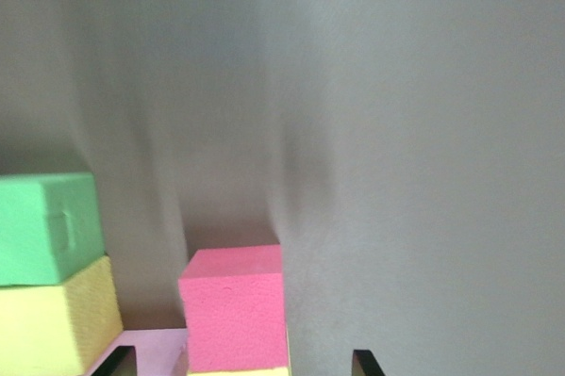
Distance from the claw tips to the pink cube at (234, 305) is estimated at 0.04 m.
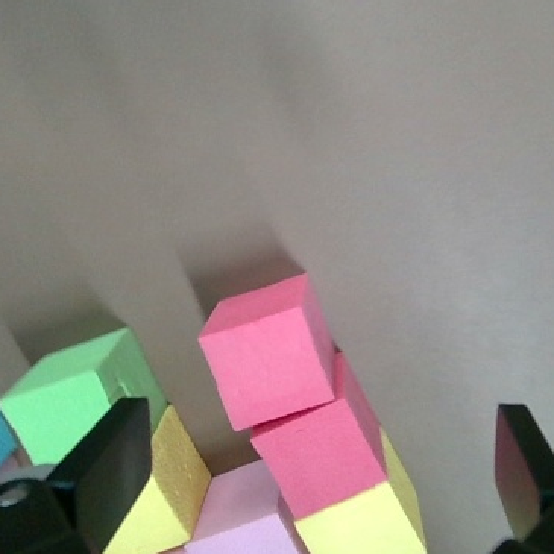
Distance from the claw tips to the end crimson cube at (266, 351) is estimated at 0.15 m.
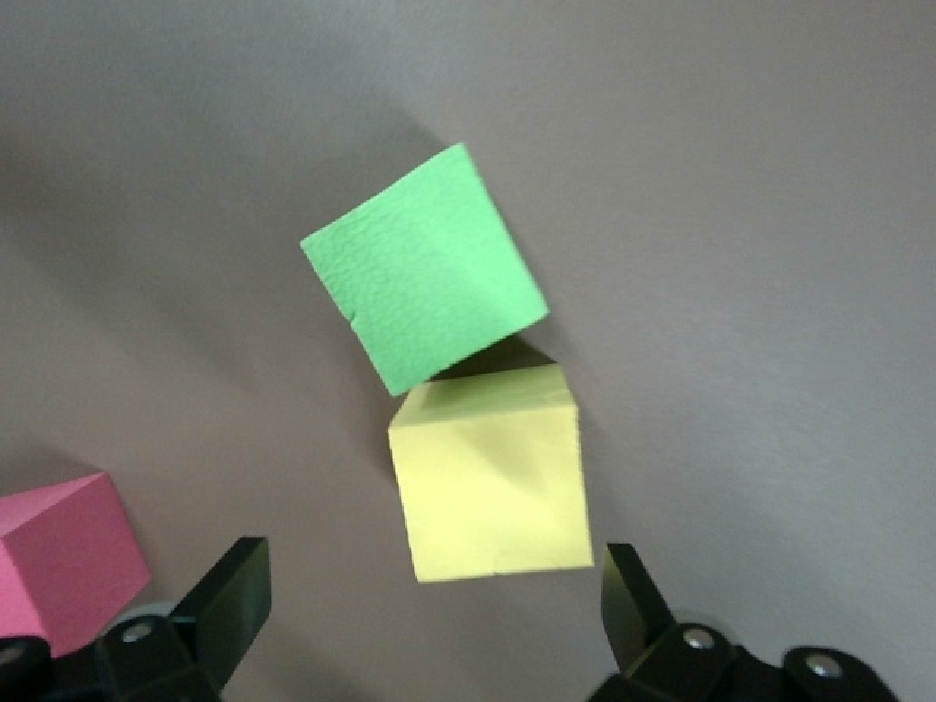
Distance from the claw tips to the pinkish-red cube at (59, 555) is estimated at 0.18 m.
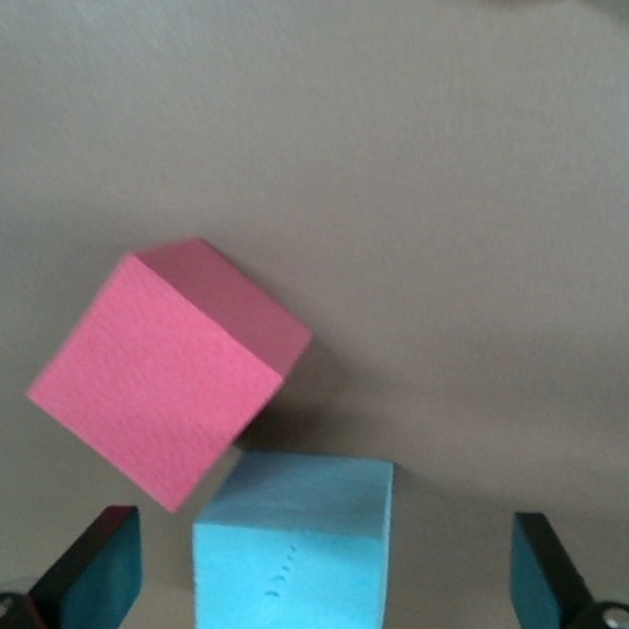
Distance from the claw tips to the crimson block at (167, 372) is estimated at 0.07 m.
